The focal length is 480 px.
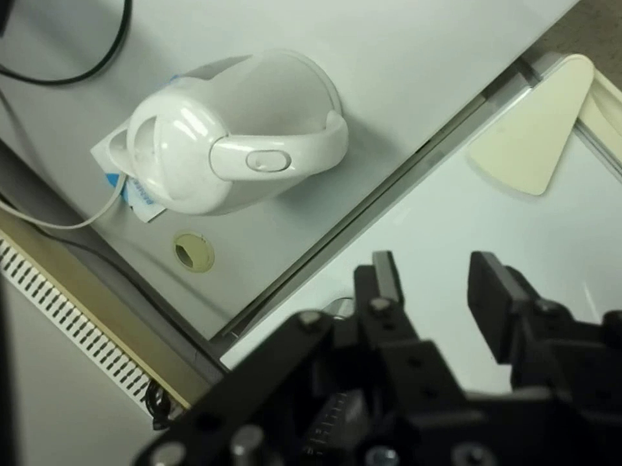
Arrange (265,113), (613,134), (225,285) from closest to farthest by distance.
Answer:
(613,134) → (265,113) → (225,285)

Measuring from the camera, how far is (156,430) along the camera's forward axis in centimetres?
68.9

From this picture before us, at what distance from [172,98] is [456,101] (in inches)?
12.63

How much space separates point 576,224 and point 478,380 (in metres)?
0.184

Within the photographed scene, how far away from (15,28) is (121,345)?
52.5 cm

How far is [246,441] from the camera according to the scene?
0.280 feet

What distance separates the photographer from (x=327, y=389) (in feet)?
0.391

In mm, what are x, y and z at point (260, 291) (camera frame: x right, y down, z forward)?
(-78, 93, 760)

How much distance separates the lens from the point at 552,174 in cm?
39.9

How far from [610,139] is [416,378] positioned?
0.379m

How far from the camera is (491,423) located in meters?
0.083

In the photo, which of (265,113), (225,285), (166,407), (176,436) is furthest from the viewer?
(225,285)

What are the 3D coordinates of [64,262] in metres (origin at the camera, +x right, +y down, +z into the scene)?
(-0.368, 0.044, 0.745)

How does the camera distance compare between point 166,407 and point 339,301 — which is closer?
point 339,301

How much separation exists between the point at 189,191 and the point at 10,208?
0.471m

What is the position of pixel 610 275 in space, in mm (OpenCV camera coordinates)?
(268, 38, 406)

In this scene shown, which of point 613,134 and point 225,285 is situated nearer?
point 613,134

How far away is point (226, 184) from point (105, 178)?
46.6 centimetres

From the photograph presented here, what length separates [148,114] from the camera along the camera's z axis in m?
0.440

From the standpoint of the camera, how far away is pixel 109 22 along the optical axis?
712mm

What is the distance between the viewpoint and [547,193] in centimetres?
40.4

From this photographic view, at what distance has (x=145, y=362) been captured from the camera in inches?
26.39

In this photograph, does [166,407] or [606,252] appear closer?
[606,252]
